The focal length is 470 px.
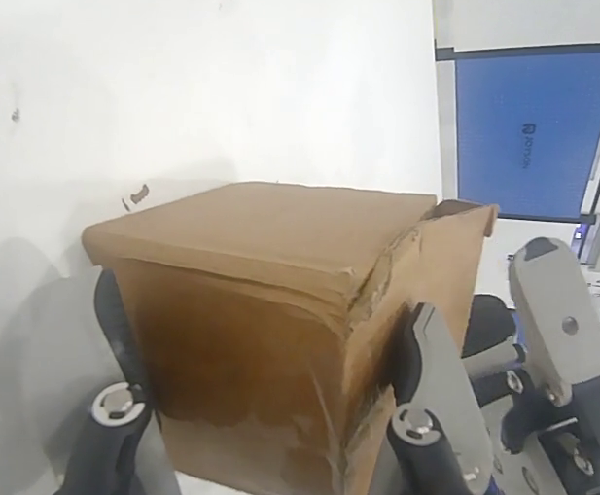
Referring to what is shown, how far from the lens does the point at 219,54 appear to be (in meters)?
0.18

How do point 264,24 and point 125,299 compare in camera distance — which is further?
point 264,24

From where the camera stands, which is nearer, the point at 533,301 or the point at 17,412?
the point at 17,412

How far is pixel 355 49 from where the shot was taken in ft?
1.00

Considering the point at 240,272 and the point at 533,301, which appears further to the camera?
the point at 533,301

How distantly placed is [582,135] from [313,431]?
365.5 cm

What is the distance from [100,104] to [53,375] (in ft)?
0.26

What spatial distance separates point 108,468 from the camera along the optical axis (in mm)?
74

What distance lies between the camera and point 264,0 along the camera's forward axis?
8.08 inches

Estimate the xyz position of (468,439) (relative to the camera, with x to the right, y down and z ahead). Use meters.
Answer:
(0.035, 0.040, 0.093)

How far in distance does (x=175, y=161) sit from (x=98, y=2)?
0.167 ft

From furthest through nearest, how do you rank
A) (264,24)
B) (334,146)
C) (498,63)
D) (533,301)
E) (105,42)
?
(498,63)
(334,146)
(264,24)
(533,301)
(105,42)

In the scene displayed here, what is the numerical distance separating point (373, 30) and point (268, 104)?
154 mm

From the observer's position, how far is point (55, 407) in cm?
8.8

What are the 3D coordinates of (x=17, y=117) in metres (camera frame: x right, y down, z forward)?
(-0.066, -0.031, 0.109)

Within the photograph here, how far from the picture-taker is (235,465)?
122 millimetres

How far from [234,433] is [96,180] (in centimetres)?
8.0

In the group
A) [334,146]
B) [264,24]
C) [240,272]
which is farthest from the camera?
[334,146]

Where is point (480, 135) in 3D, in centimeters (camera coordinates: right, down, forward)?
(129.2, -79.1, 350.2)

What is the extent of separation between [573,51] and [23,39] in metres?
3.35

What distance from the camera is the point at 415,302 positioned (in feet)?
0.44

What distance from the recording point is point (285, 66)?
0.23 meters

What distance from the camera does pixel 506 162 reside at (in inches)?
140.72
